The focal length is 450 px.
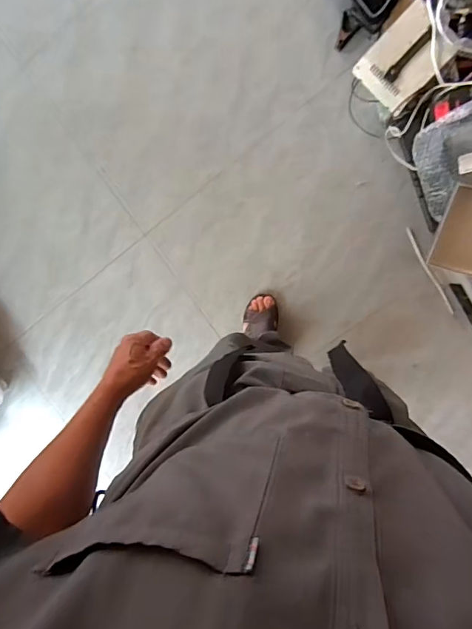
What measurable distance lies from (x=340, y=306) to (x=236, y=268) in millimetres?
325

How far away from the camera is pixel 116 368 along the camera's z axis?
59.6 cm

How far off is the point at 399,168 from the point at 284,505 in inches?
46.43

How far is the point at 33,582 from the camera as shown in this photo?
0.692ft

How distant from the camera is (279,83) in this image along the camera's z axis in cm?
124.3

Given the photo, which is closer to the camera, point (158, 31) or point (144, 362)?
point (144, 362)

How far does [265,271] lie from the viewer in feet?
4.340

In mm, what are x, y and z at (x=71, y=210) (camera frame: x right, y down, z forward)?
(-493, -305, 1343)

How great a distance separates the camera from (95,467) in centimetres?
48.8

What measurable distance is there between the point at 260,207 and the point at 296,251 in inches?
6.36

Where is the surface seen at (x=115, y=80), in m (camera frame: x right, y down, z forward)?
(-0.339, -0.649, 1.290)

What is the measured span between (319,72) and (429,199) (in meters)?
0.456

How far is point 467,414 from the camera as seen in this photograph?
1.305 m

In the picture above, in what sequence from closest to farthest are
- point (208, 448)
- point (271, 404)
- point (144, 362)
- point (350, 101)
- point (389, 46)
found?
1. point (208, 448)
2. point (271, 404)
3. point (144, 362)
4. point (389, 46)
5. point (350, 101)

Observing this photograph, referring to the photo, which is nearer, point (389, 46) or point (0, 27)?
point (389, 46)

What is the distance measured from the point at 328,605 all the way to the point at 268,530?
0.043 meters

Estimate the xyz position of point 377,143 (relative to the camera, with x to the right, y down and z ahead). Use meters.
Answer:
(0.374, -0.449, 1.235)

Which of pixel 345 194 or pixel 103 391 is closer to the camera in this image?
pixel 103 391

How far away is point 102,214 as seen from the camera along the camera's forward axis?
1.352m

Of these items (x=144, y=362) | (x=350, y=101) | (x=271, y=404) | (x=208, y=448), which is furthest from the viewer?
(x=350, y=101)

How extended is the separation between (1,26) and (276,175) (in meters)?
0.849

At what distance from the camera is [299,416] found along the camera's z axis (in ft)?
1.065

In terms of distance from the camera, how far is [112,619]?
0.587ft
